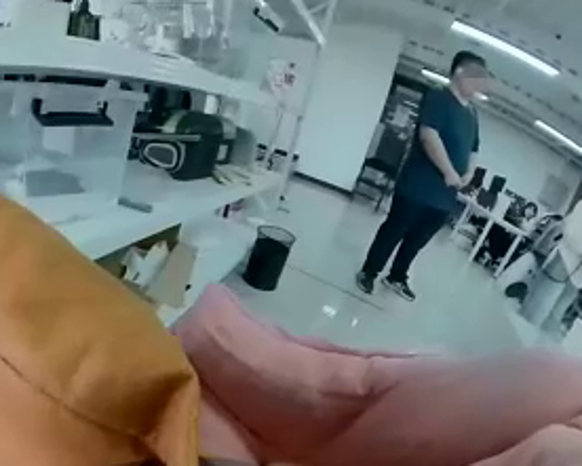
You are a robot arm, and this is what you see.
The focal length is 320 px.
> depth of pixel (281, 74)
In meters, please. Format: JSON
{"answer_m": 1.48}
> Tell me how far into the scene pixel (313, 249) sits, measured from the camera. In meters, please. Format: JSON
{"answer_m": 2.92}
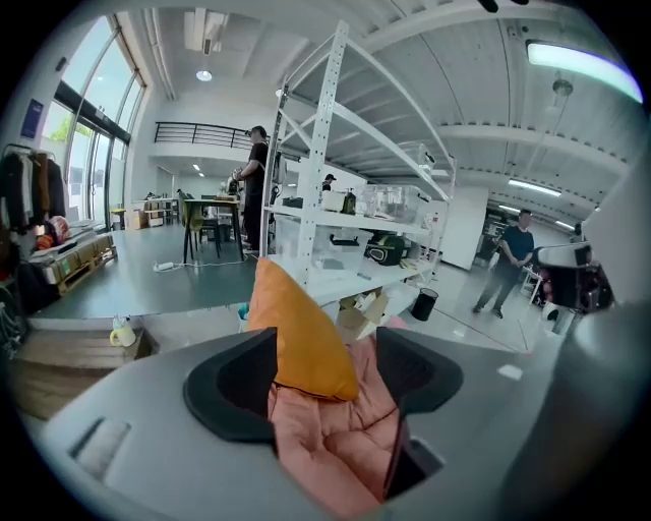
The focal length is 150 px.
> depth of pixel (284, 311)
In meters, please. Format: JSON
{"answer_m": 0.32}
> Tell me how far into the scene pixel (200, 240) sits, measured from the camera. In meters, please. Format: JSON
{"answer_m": 2.19}
